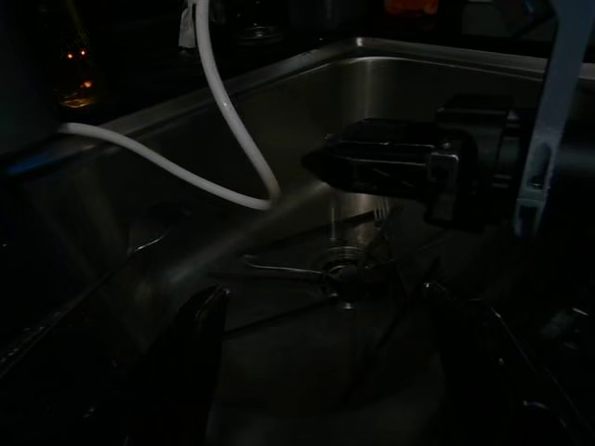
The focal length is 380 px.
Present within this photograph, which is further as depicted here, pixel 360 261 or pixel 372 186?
pixel 360 261

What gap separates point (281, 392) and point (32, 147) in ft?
1.041

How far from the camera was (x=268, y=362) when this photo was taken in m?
0.388

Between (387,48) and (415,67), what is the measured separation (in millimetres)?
59

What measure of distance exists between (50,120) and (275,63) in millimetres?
272

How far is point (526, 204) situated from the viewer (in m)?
0.159

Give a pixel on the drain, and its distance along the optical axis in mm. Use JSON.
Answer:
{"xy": [343, 274], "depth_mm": 475}

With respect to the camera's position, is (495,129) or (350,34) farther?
(350,34)

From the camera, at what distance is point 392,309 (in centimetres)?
43.0

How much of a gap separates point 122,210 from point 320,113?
29.6cm

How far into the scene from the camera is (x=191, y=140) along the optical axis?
1.378 ft

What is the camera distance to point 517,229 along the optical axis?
0.548 ft

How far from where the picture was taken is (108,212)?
0.370m

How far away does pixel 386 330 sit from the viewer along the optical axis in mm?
409

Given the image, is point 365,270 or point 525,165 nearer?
point 525,165

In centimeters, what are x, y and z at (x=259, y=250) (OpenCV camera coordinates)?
(-5.7, 3.7, 50.7)

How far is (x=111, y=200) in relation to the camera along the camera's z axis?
0.368m

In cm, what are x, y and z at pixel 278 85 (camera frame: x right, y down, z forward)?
(-3.0, -17.2, 47.4)
